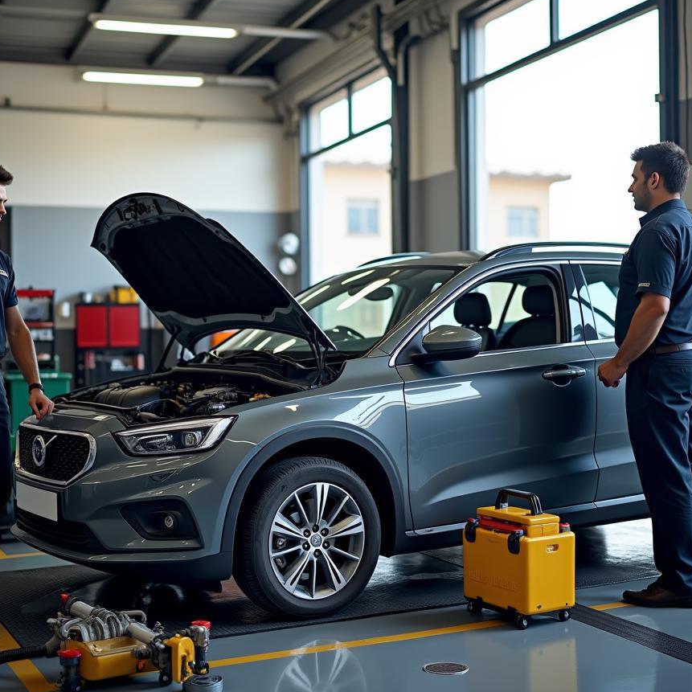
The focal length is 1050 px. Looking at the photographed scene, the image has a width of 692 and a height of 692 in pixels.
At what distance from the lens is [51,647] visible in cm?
353

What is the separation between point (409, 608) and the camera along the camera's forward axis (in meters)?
4.38

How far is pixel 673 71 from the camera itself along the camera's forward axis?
25.7 ft

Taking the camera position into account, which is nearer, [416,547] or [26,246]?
[416,547]

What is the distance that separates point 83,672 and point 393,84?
9.69m

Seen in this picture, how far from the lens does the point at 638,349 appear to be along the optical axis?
4272 millimetres

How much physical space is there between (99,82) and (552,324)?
39.5 ft

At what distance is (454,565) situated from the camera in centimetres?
521

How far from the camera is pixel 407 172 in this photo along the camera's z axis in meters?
12.1

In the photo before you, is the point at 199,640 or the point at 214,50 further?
the point at 214,50

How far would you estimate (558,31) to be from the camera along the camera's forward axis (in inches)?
382

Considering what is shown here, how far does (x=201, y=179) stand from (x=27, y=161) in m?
2.55

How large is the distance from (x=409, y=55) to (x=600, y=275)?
7570mm

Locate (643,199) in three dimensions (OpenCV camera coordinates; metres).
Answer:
(1.27, -0.62, 4.48)

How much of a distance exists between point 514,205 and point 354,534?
28.1ft

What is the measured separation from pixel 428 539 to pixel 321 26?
10.8m

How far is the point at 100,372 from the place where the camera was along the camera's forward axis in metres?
15.0

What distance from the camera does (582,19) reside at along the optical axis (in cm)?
936

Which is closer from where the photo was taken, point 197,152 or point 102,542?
point 102,542

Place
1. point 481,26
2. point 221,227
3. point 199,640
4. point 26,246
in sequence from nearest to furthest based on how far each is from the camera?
point 199,640 → point 221,227 → point 481,26 → point 26,246

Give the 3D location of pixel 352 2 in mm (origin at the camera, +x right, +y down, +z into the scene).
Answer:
(80, -4243, 12839)

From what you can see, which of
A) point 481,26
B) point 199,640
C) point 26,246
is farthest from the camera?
point 26,246

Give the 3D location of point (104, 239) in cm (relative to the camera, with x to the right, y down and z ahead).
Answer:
(-110, -49, 476)
